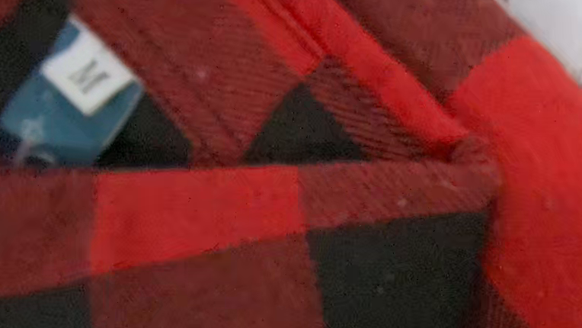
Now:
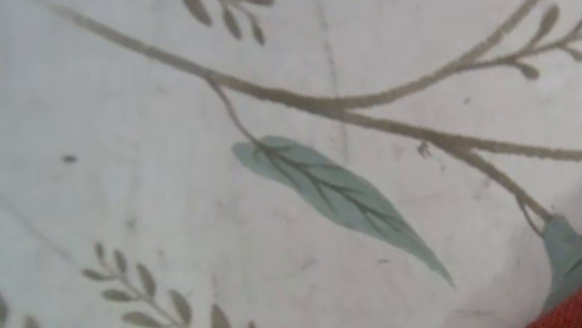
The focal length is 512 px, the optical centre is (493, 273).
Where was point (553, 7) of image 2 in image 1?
out of view
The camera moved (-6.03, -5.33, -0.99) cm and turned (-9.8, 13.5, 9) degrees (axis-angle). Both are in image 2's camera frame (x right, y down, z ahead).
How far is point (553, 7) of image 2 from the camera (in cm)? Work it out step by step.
Match in image 1: out of view, so can't triangulate
Estimated depth ≈ 8.3 cm
